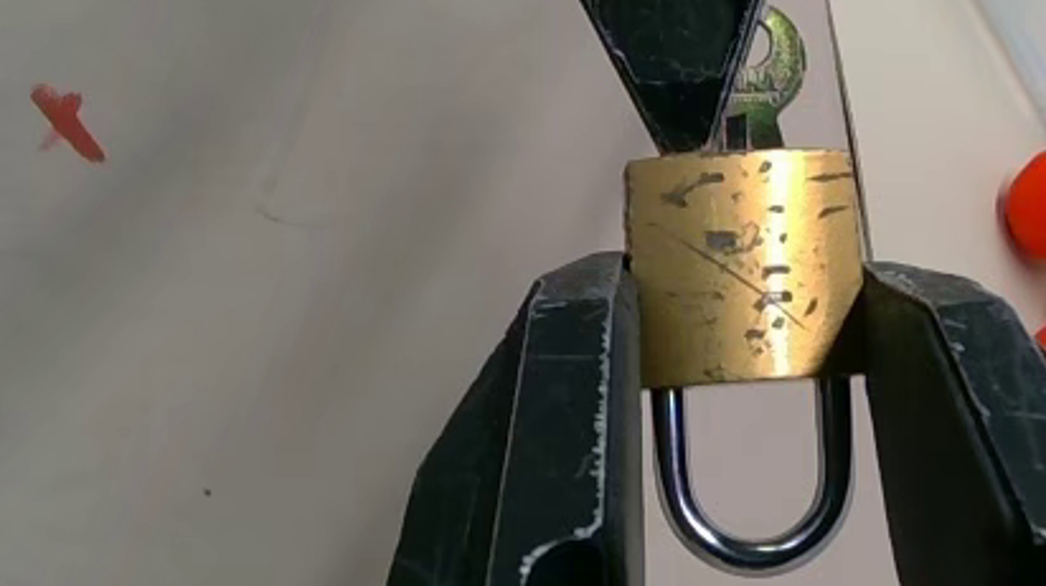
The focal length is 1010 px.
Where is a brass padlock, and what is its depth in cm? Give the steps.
Position in the image: (745, 239)
Endpoints: (632, 274), (863, 257)
Size in the image = √((863 − 632)² + (274 − 257)²) = 232 px
True size ≈ 2.4 cm
Depth = focal length × true size / size in the image = 1010 × 2.4 / 232 = 10.4 cm
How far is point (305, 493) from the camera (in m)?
0.173
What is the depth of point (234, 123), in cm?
18.7
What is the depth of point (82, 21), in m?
0.174
